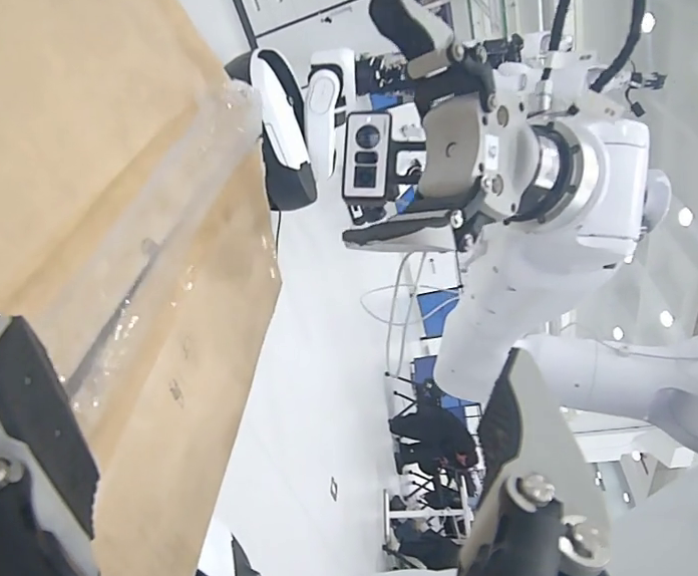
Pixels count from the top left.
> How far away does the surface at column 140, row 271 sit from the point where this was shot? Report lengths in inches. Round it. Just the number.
6
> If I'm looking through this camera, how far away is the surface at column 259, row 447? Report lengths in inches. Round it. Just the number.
84
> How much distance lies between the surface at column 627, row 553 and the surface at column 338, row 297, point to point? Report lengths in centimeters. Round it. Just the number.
352
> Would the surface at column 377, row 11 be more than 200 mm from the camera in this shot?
yes
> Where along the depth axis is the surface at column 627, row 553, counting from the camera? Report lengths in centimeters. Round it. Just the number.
45
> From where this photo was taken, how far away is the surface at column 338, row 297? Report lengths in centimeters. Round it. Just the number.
395
